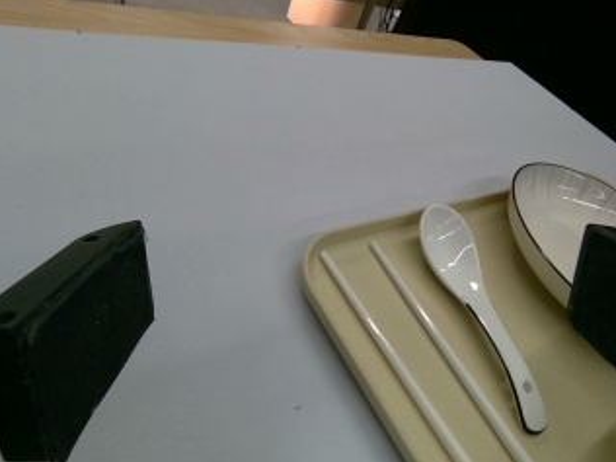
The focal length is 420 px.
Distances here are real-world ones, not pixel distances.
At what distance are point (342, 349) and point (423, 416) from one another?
4.8 centimetres

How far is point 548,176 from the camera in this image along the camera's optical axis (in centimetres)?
34.6

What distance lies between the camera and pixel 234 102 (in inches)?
12.88

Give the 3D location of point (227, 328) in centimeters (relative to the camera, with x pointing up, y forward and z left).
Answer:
(-4.4, 19.2, 3.6)

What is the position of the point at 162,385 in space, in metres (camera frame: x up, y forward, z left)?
(-0.061, 0.168, 0.057)

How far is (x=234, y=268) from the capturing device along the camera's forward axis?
21.9 cm

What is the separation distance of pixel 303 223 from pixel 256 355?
9.5cm

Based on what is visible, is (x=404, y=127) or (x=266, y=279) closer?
(x=266, y=279)

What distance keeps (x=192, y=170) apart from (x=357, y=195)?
11.2 centimetres

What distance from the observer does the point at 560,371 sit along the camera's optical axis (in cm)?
24.2

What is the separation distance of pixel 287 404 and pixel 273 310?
4.6cm

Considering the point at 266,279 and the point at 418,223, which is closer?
the point at 266,279

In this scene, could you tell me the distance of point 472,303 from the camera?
23.8 cm

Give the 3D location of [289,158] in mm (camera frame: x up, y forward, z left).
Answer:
(51, 301, 13)

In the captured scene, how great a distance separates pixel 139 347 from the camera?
0.174 meters

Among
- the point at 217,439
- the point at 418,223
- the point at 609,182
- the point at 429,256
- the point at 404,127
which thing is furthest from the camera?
the point at 609,182

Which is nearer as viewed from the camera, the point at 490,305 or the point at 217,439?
the point at 217,439

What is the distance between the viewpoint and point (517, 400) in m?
0.207

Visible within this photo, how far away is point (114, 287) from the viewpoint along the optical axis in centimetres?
7.6

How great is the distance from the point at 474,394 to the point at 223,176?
188 millimetres

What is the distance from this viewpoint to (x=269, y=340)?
197mm

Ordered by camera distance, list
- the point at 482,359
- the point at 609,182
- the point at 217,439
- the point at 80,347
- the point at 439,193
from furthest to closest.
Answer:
the point at 609,182 > the point at 439,193 > the point at 482,359 > the point at 217,439 > the point at 80,347

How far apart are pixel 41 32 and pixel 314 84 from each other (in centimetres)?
21.5
